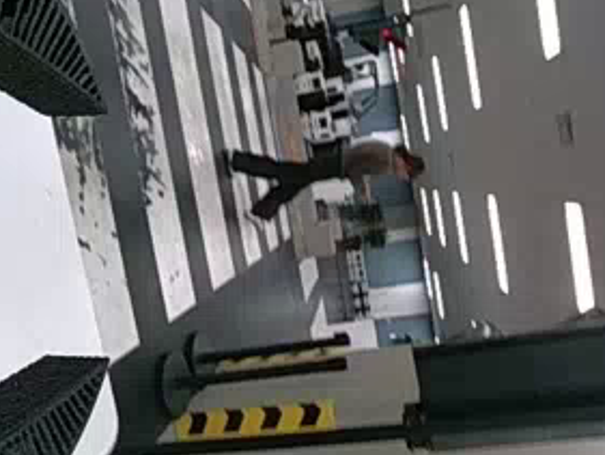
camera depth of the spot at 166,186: 2.66 m
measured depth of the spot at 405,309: 14.24 m
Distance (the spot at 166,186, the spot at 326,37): 7.01 m
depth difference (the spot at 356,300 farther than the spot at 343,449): 12.29 m
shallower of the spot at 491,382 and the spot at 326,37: the spot at 491,382
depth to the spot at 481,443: 1.43 m
